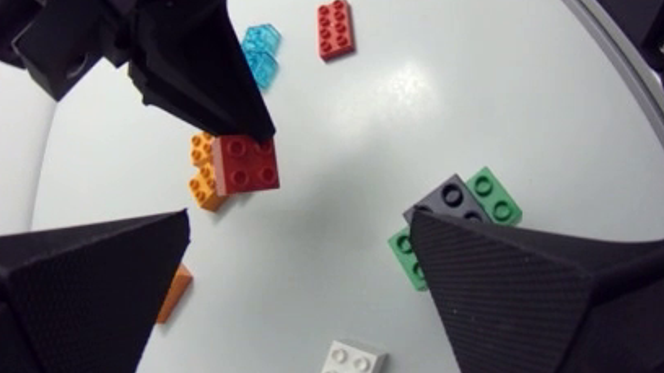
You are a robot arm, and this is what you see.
Question: How far away from the viewer does the spot at pixel column 300, row 279 sit? Answer in a sentence.
Answer: From the viewpoint of this photo, the spot at pixel column 300, row 279 is 26.8 centimeters away.

Question: Find the depth of the spot at pixel column 391, row 264. Answer in a sentence.
Answer: The depth of the spot at pixel column 391, row 264 is 24.2 centimeters.

Question: How much distance separates the camera from the spot at pixel column 466, row 321? Answer in a sentence.
Answer: The spot at pixel column 466, row 321 has a depth from the camera of 8.3 centimeters.

